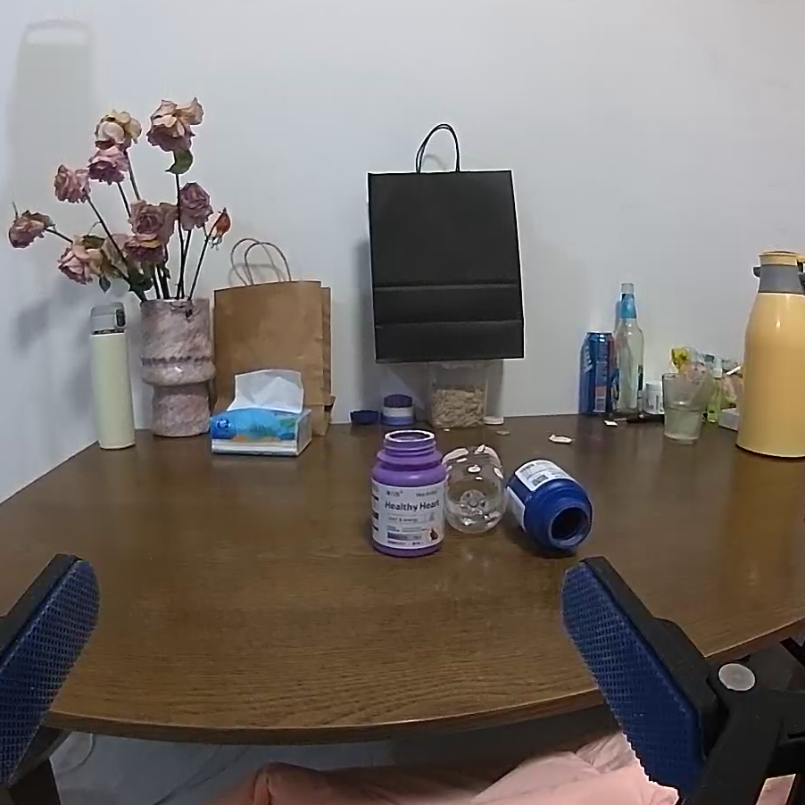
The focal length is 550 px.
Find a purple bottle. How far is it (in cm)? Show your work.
Position in the image: (409, 477)
Edges: (408, 430), (408, 556)
Size in the image = 556 - 430 = 126 px
Actual size: about 10.6 cm
Depth = focal length * actual size / size in the image = 550 * 10.6 / 126 = 46.3 cm
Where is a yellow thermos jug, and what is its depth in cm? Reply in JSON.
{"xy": [785, 344], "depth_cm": 60.1}
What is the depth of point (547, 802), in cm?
22.4
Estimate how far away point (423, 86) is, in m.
0.944
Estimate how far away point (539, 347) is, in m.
1.028
